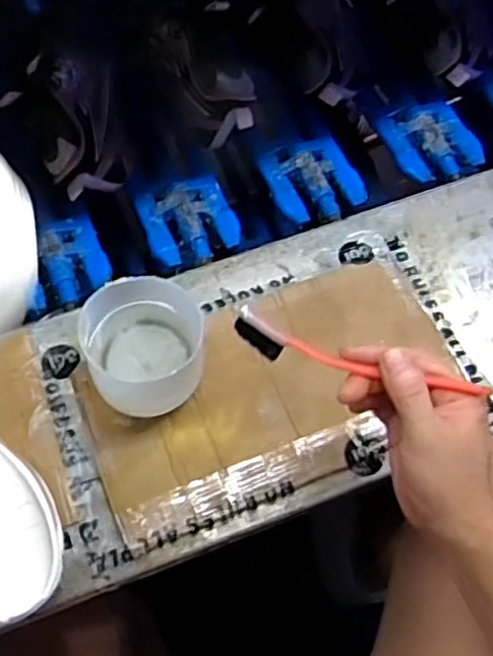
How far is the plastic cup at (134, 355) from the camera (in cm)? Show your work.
Endpoints: (142, 275), (142, 418)
Actual size ≈ 11.5 cm
Size in the image = 418 - 275 = 143 px
Focal length ≈ 680 px
Depth = focal length · actual size / size in the image = 680 · 11.5 / 143 = 54.7 cm
